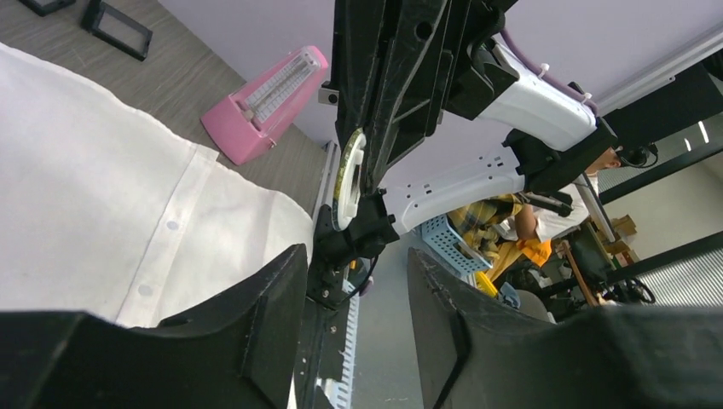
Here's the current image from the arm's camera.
From the viewpoint of this photo, the point at (213, 131) is 560 mm away.
Relative to the camera, the point at (321, 390) sits at a depth of 482 mm.
The photo places the point at (663, 225) at a depth of 4137 mm.
Relative to the camera, the point at (265, 281) sits at a depth of 100 mm.
Relative to the camera, the point at (246, 195) sits at a depth of 554 mm.
The point at (494, 304) is at a depth of 86 mm.
A straight line from the point at (321, 390) to the point at (663, 225) would be 5050 mm long.
In this image, the depth of the point at (540, 170) is roughly 476 mm.
